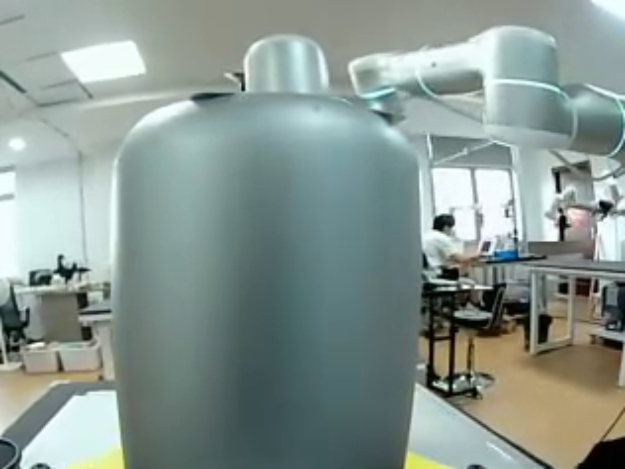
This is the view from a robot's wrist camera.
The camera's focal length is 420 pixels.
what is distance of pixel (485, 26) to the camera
about 2881 mm
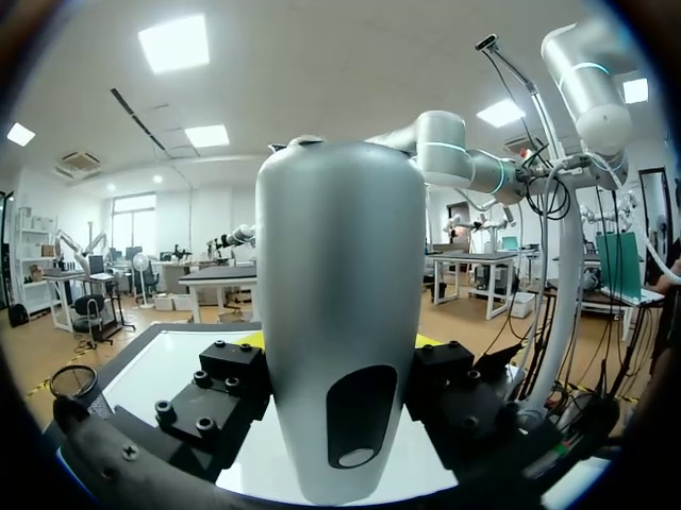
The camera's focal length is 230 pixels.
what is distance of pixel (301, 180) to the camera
about 60 mm
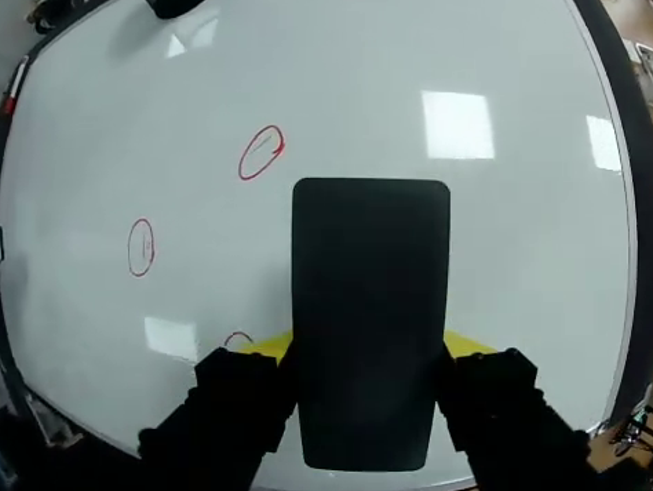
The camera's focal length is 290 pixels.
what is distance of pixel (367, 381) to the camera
about 87 mm
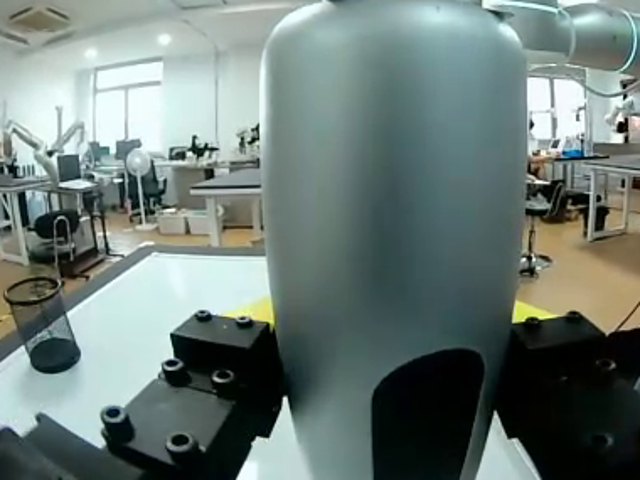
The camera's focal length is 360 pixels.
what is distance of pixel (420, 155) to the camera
about 57 mm
